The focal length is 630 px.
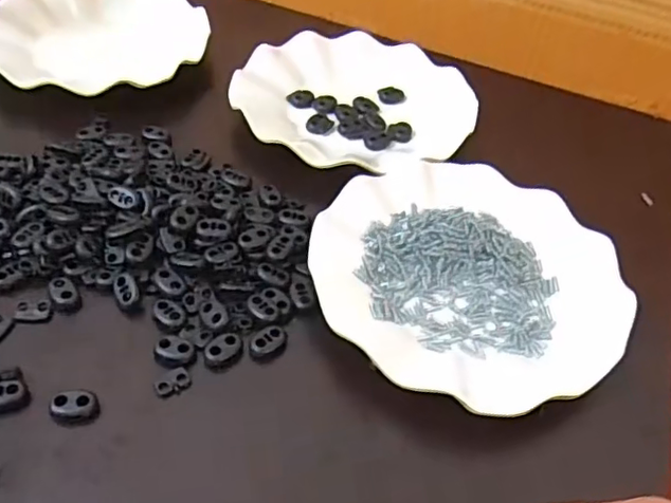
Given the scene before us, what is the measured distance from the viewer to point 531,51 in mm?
580

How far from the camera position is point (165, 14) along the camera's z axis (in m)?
0.565

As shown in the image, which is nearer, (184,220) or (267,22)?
(184,220)

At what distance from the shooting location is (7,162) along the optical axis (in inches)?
16.39

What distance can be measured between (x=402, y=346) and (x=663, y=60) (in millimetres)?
382

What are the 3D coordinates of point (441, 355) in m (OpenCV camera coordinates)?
(0.057, 0.056, 0.340)

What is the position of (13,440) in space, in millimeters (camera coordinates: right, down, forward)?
(-150, 88, 292)

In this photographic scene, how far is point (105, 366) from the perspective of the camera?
0.325 m

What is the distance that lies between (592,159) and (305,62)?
0.881 ft

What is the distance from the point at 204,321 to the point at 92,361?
61 mm

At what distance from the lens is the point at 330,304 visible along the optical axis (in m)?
0.343

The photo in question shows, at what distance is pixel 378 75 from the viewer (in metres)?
0.540

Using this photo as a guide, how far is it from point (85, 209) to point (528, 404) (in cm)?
27.3

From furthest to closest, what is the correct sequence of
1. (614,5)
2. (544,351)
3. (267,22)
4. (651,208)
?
(267,22), (614,5), (651,208), (544,351)

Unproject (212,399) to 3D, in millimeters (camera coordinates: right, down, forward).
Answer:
(-63, 76, 321)

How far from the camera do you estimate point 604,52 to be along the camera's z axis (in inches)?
21.92

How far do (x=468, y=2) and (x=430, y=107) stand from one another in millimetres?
144

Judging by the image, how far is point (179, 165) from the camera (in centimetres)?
43.4

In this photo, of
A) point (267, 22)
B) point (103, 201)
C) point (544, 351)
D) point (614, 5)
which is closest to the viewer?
point (544, 351)

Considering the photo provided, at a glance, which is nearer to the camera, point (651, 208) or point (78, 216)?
point (78, 216)

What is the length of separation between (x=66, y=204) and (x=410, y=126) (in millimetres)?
259

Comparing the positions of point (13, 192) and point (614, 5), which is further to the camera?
point (614, 5)

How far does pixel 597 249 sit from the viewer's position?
15.46 inches
